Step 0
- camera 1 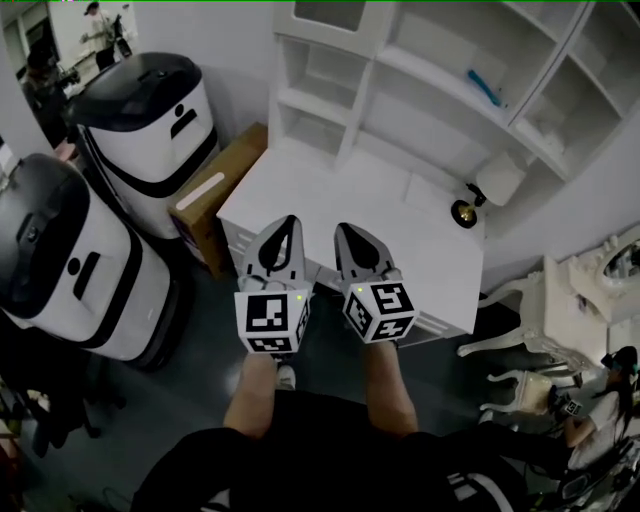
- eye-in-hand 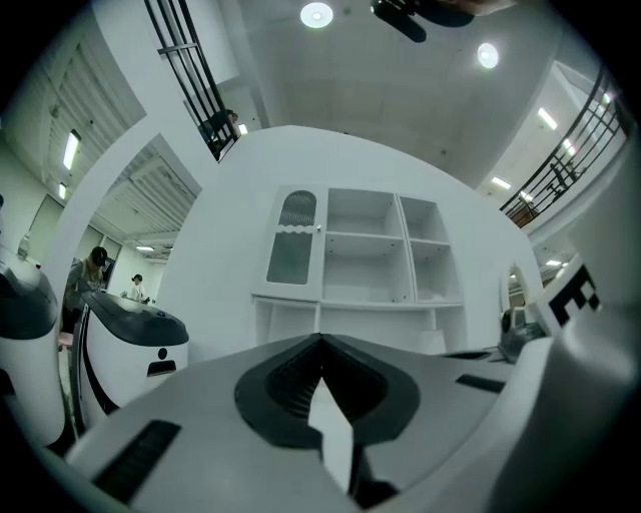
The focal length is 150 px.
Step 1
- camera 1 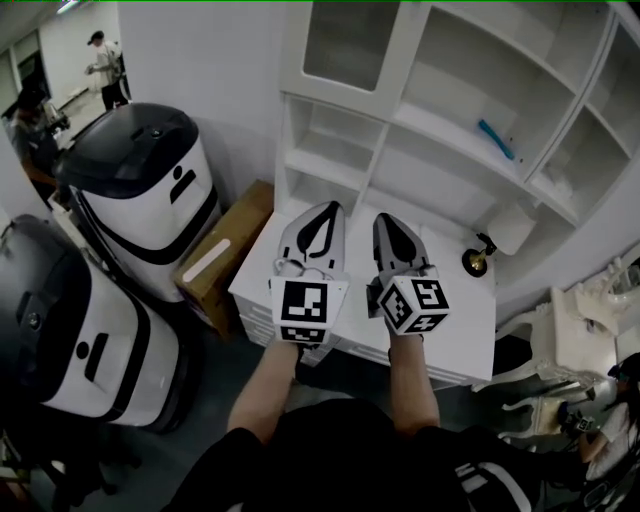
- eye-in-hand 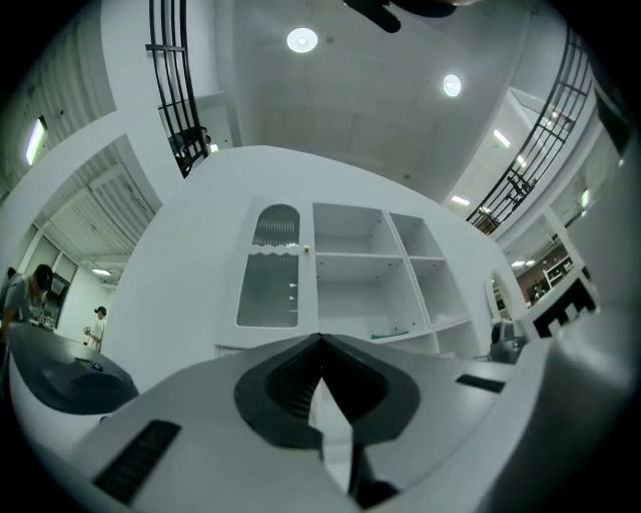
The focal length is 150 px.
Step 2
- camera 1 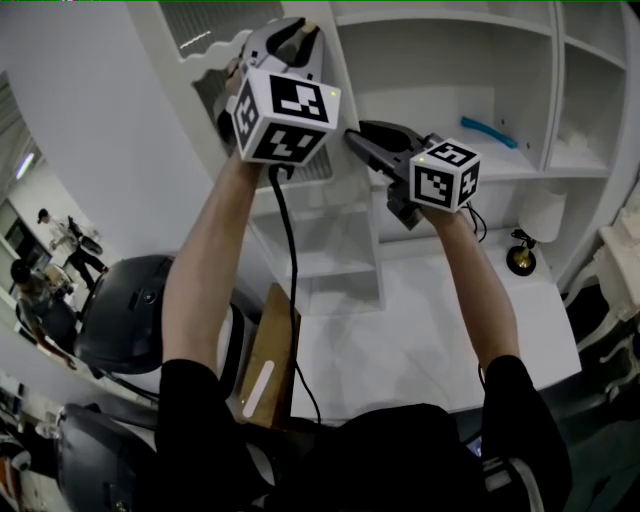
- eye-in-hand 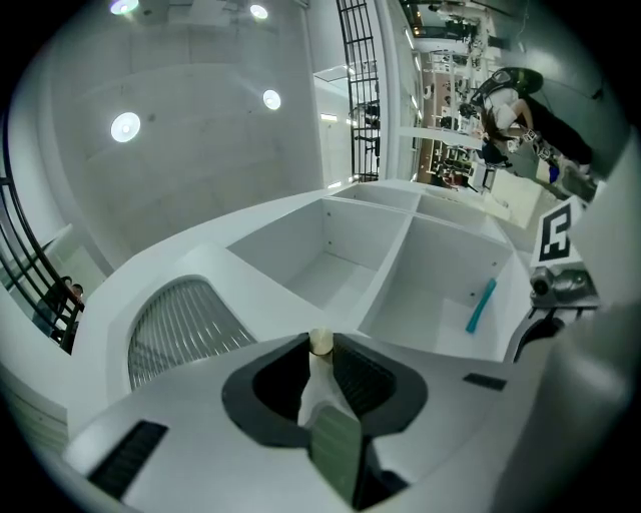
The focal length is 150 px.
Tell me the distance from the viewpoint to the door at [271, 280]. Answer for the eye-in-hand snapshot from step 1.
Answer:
It's 477mm away.
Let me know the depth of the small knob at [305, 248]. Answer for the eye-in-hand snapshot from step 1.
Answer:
That's 534mm.
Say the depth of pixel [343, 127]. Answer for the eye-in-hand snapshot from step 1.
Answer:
I'd estimate 3232mm.
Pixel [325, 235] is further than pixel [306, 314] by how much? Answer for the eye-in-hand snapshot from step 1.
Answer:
504mm, approximately.
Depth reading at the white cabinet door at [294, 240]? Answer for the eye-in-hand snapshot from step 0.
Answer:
It's 690mm away.
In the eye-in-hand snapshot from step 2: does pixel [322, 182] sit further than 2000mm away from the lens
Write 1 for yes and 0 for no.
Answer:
1
